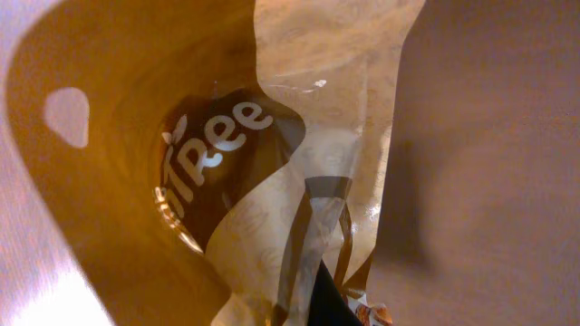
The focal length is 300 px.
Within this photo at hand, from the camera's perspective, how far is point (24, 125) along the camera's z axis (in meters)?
0.154

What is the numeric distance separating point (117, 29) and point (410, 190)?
0.183 meters

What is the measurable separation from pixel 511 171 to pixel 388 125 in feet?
0.277

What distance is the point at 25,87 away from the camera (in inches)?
5.94

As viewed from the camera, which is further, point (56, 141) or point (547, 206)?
point (547, 206)

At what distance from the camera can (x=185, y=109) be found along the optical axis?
0.168 metres

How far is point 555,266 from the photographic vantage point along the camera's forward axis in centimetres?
19.4

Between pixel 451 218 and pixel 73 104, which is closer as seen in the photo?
pixel 73 104

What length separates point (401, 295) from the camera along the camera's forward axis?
19.1cm

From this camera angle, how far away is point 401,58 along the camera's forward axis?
0.529 ft

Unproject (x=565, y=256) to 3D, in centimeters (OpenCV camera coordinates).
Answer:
(18.2, 6.2, 19.3)

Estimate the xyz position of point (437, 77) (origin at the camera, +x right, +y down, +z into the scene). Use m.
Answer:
(0.082, -0.049, 0.164)

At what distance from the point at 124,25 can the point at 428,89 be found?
0.165 metres

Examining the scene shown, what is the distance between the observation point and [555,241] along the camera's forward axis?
0.624ft

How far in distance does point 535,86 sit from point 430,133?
6.6cm

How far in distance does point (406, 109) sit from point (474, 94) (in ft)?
0.133

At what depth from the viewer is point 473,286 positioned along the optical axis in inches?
7.62

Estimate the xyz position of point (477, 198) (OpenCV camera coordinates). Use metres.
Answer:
(0.115, 0.022, 0.181)

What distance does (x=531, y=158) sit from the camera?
0.582 ft
